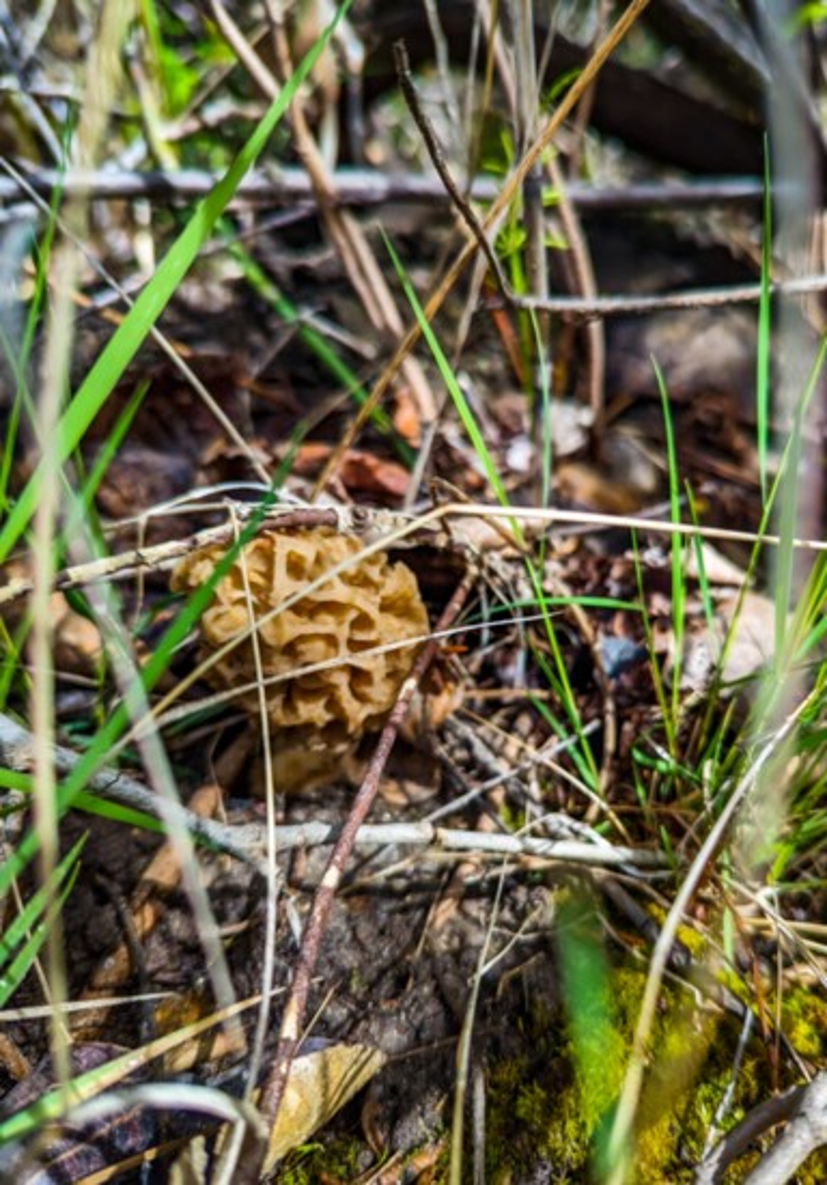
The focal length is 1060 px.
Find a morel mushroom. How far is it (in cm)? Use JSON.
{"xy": [311, 638], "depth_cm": 22.2}
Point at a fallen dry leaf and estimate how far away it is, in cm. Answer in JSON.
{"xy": [319, 1093], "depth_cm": 17.9}
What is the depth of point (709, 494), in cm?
29.1
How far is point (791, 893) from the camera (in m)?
0.206
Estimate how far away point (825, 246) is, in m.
0.302
